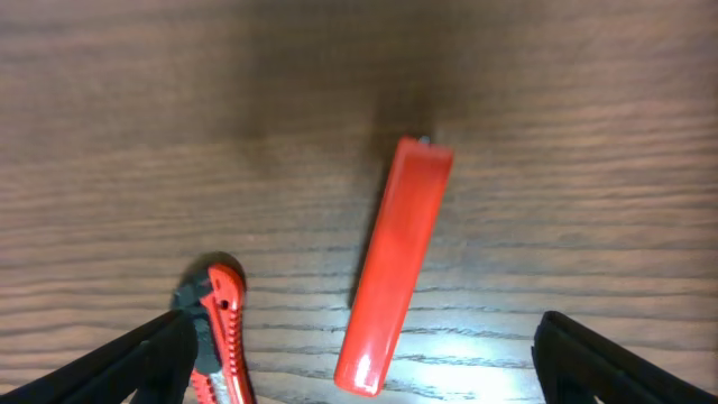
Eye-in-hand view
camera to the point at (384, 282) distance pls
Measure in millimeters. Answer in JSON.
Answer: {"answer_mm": 139}
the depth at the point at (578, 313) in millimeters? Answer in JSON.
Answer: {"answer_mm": 169}
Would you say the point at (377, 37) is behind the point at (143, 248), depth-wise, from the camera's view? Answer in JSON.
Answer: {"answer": false}
